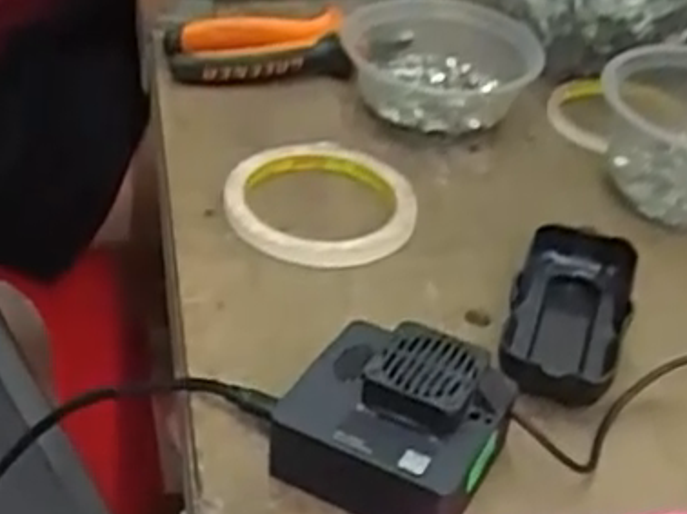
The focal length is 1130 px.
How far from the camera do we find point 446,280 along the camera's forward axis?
551mm

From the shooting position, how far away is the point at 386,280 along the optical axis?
21.65 inches

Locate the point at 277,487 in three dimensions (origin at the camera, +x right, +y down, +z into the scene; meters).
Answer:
(-0.026, 0.090, 0.438)

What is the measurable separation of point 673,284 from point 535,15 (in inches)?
8.79

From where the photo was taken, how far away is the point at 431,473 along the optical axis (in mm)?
410

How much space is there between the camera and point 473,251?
0.564 metres

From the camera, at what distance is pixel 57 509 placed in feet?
2.973

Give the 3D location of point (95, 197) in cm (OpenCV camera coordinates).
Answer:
(-20.5, -4.9, 94.8)

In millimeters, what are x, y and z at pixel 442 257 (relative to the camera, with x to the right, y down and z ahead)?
(49, 0, 562)

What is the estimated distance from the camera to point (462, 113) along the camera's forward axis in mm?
638

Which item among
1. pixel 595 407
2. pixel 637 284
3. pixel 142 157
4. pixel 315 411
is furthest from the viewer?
pixel 142 157

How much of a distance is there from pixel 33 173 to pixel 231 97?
0.388 metres

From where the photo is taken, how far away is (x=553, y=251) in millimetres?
552

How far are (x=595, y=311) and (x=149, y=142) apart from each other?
411 millimetres

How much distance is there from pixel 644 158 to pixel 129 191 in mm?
421

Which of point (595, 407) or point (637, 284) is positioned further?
point (637, 284)

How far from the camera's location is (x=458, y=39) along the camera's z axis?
71.3 centimetres

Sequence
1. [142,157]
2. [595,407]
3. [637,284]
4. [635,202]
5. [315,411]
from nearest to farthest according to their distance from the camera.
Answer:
1. [315,411]
2. [595,407]
3. [637,284]
4. [635,202]
5. [142,157]

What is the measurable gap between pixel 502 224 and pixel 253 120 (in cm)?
16.4

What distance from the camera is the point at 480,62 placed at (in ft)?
2.345

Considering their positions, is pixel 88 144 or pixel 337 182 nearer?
pixel 337 182

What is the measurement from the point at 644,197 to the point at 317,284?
19.1 centimetres

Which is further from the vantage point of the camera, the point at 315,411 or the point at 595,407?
the point at 595,407
